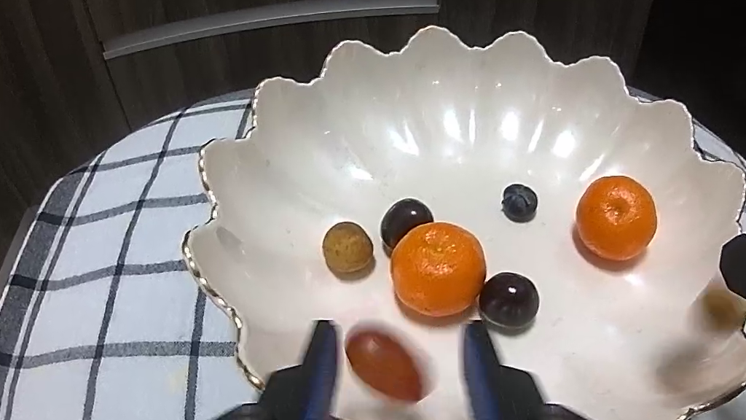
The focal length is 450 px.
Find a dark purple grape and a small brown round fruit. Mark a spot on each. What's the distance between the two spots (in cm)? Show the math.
Dark purple grape: pixel (508, 300), depth ≈ 19.5 cm
Small brown round fruit: pixel (346, 247), depth ≈ 21.5 cm
Offset in the image plane ≈ 7.8 cm
Depth offset = 21.5 - 19.5 = 2.0 cm
Straight-line distance = √(offset in the image plane² + depth offset²) = √(7.8² + 2.0²) = 8.1 cm
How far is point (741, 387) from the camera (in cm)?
11.7
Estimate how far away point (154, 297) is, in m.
0.219
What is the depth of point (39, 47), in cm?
55.5
